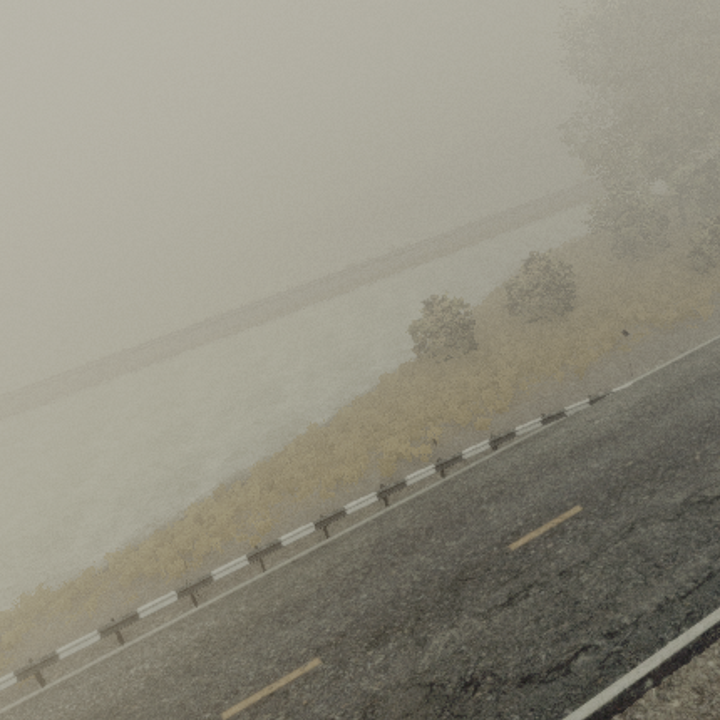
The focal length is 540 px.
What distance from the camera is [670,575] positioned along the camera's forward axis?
12227mm

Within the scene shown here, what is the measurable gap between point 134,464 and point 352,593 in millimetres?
16060

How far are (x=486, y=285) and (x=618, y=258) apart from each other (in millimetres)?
7923

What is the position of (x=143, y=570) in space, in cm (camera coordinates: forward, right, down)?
(1714, -688, 653)

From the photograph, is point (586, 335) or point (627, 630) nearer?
point (627, 630)

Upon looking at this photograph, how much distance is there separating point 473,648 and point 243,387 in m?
22.0

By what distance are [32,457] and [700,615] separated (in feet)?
106

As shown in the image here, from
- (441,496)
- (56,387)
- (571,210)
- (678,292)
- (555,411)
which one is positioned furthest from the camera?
(571,210)

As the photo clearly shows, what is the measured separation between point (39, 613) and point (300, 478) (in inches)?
356

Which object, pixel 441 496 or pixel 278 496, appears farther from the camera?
pixel 278 496

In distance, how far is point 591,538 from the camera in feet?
44.5

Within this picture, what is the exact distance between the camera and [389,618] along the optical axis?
12894mm

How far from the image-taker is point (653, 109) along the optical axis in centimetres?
3001

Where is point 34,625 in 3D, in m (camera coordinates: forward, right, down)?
(16.10, -9.72, 7.81)

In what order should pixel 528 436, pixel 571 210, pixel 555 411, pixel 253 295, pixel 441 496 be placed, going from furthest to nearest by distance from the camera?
pixel 253 295, pixel 571 210, pixel 555 411, pixel 528 436, pixel 441 496

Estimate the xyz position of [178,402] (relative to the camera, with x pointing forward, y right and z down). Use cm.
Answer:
(3213, -1109, 249)

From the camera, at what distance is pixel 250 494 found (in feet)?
63.1

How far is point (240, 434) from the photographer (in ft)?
83.9

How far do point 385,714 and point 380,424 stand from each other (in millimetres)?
11406

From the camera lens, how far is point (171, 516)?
66.5 ft

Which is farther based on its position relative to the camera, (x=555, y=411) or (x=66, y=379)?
(x=66, y=379)
